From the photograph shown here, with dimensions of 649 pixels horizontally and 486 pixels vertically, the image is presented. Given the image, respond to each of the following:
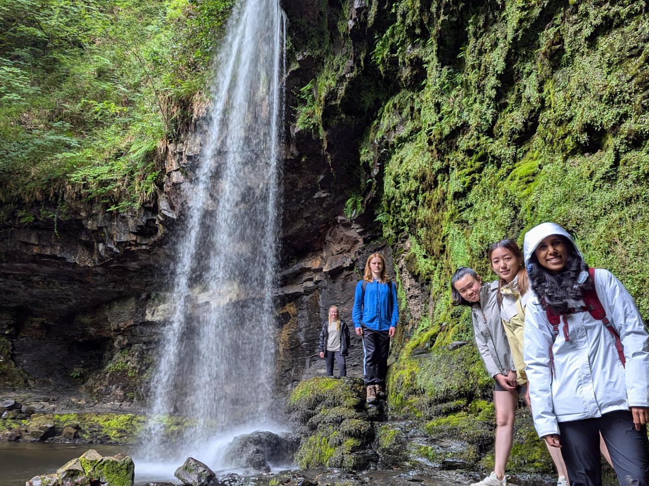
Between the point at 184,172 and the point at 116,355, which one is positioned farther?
the point at 116,355

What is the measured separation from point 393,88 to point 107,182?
29.4 ft

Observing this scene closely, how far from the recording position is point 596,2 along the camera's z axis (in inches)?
226

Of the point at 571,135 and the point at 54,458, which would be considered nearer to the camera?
the point at 571,135

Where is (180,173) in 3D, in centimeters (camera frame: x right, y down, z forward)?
(-382, -183, 1322)

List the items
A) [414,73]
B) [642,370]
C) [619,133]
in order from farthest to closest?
[414,73] → [619,133] → [642,370]

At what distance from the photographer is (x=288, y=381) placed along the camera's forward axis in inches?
539

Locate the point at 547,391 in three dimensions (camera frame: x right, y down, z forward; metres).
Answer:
(1.12, 0.76, 2.58)

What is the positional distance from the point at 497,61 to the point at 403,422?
16.4 feet

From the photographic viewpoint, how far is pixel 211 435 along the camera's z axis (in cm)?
1109

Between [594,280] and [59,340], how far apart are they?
2018 centimetres

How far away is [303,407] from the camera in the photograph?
309 inches

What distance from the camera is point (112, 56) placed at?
58.1ft

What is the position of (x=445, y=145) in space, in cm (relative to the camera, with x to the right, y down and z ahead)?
(191, -154, 816)

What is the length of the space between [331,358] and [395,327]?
3361mm

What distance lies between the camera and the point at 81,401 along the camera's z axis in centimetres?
1658

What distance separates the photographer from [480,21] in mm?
7662

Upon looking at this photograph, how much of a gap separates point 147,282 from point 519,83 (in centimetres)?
1318

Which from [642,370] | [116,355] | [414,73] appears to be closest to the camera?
[642,370]

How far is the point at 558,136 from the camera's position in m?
6.02

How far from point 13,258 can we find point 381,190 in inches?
478

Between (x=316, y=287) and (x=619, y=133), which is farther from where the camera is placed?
(x=316, y=287)

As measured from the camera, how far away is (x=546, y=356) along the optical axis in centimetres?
265
